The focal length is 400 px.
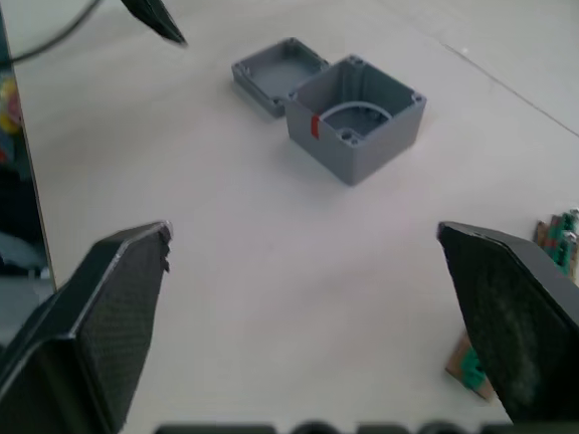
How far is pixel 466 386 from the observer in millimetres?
202

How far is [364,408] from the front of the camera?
0.205 metres

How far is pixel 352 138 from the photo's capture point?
0.261 meters

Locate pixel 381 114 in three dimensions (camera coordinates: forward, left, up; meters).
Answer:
(0.296, -0.069, 0.078)

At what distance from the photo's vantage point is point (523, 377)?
0.071m

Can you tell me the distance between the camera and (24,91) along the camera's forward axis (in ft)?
1.241

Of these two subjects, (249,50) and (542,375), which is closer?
(542,375)

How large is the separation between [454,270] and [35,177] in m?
0.339

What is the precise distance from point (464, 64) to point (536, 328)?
1.098 ft

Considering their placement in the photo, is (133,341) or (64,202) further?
(64,202)

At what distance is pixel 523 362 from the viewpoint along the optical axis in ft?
0.233

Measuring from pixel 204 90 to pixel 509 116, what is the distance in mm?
255

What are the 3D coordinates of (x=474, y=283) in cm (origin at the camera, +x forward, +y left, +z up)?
(8.8, -4.1, -1.5)

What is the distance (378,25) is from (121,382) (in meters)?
0.407

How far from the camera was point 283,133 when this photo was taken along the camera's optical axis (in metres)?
0.319

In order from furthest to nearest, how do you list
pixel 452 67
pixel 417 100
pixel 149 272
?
pixel 452 67, pixel 417 100, pixel 149 272

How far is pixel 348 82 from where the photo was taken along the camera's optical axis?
12.33 inches

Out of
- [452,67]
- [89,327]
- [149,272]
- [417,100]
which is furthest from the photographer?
[452,67]

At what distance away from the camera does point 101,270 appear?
0.228ft

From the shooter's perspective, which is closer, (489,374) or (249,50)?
(489,374)

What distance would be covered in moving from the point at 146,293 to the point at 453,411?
0.585ft

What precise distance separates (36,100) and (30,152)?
0.070m

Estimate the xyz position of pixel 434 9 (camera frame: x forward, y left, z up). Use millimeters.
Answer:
(400, -149, 213)
